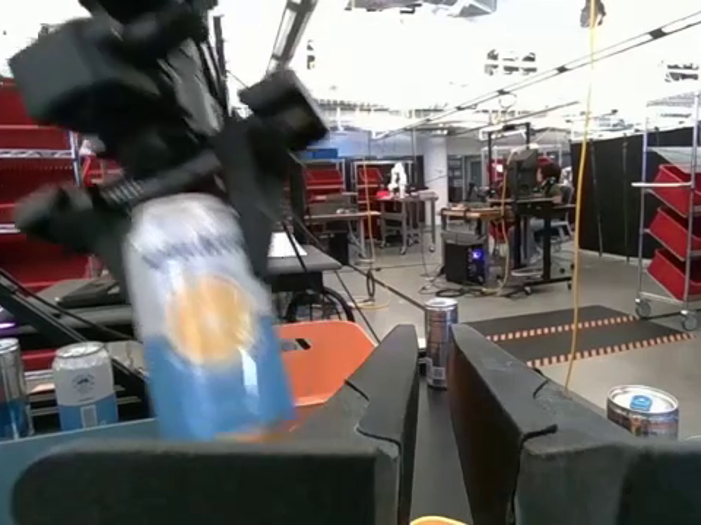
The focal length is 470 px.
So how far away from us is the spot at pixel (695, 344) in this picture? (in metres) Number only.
3.31
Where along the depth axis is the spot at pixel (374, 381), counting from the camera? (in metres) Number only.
0.08
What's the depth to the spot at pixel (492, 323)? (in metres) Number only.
4.13
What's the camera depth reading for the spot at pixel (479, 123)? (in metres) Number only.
5.83
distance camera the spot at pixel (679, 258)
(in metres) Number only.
3.94
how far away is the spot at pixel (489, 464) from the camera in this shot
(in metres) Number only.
0.07
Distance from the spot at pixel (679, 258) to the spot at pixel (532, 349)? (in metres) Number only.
1.75
